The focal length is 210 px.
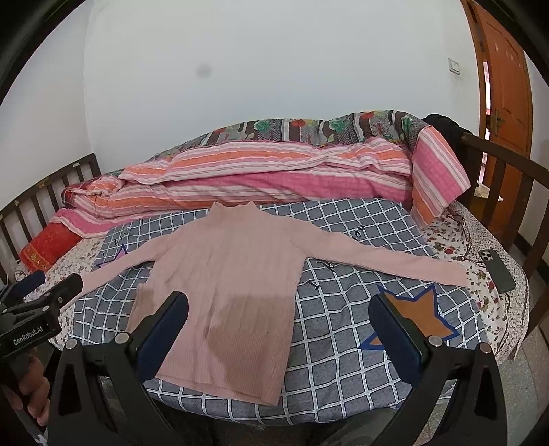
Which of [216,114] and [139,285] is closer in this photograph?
[139,285]

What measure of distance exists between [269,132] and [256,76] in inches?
10.97

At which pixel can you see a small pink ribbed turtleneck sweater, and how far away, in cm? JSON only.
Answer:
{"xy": [223, 292], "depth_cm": 36.9}

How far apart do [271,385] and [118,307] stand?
0.36 m

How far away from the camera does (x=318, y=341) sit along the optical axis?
0.29 metres

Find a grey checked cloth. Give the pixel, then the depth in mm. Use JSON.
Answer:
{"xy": [343, 325], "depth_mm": 300}

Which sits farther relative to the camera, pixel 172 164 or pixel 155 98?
pixel 155 98

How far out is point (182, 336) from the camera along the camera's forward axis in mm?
300

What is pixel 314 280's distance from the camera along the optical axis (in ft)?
1.27

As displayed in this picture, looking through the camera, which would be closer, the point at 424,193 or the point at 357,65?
the point at 424,193

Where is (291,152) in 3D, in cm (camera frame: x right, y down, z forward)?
(4.1, -25.8, 64.3)

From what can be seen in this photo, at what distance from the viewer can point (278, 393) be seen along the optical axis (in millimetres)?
239

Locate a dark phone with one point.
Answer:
(497, 270)

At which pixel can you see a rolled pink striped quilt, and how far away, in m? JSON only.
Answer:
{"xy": [257, 171], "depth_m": 0.616}

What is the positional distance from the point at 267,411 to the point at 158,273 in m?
0.37

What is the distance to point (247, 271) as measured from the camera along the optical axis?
1.392ft

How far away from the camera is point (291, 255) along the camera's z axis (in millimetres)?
457

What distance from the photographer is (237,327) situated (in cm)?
30.9

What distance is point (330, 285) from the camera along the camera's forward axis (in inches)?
14.66

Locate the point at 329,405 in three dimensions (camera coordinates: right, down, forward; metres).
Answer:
(0.070, 0.238, 0.216)

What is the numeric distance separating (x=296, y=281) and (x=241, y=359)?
17.3 centimetres
